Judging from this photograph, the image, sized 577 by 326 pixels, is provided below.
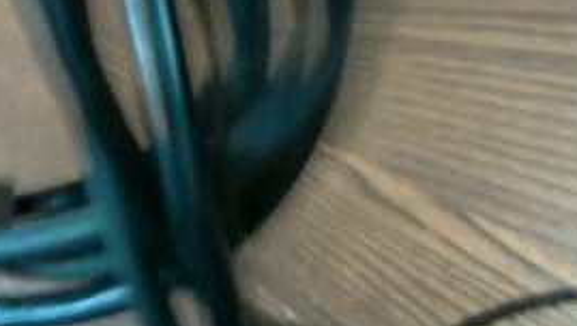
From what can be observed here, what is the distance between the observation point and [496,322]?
0.28 m

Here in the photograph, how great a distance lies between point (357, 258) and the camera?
1.083 ft

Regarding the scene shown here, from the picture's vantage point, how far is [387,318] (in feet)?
1.01

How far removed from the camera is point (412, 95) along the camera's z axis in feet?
1.15

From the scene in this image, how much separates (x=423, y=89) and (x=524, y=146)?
0.07m

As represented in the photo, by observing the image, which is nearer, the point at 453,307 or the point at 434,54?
the point at 453,307

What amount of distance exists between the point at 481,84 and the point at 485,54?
0.66 inches

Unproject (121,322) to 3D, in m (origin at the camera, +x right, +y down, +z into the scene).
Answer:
(-0.098, 0.094, 0.411)

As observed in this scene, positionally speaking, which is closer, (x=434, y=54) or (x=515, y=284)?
(x=515, y=284)

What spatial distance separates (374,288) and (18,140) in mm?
370

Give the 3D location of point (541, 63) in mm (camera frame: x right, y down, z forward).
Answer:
(116, -45, 314)

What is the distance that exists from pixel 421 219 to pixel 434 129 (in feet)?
0.15

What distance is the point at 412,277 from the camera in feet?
1.01

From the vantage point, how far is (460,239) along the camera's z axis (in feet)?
0.99

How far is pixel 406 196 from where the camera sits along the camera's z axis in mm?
329

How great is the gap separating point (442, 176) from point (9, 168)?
378 millimetres

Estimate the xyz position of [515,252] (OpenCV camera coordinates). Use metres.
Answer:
(0.095, 0.037, 0.285)

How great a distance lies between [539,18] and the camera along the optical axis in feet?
1.07

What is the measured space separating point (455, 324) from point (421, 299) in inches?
0.81

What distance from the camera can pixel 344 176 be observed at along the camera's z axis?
0.36 meters
